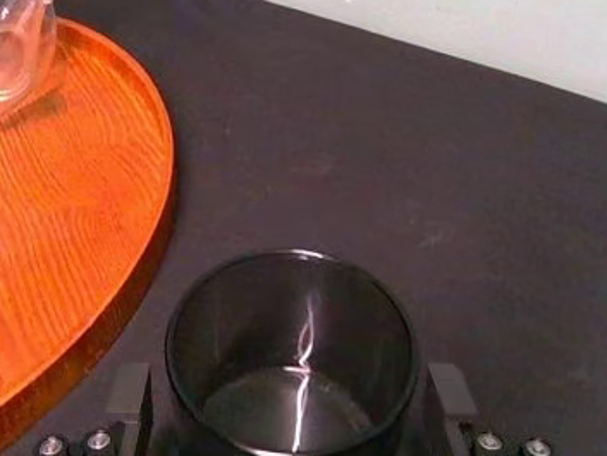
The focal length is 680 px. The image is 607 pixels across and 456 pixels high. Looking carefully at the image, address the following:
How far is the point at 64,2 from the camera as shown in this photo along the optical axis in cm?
45.1

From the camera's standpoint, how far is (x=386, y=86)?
15.11 inches

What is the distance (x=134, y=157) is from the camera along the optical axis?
12.60 inches

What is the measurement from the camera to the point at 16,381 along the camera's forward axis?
21.6 cm

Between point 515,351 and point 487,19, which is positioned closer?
point 515,351

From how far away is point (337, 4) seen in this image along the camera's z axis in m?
0.447

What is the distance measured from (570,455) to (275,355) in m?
0.100

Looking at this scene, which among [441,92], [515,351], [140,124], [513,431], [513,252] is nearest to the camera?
[513,431]

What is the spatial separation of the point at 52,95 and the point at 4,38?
0.069m

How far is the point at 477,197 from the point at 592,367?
0.311 ft

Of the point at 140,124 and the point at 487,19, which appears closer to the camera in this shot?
the point at 140,124

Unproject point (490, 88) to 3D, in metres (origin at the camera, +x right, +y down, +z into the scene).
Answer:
(0.107, -0.080, 0.388)

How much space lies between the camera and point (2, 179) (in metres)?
0.305

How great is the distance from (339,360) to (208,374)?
0.044 m

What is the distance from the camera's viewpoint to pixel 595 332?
265 millimetres

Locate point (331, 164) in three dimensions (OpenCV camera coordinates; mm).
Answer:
(13, -32, 332)

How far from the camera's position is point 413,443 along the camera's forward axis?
226 mm

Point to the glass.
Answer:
(294, 360)
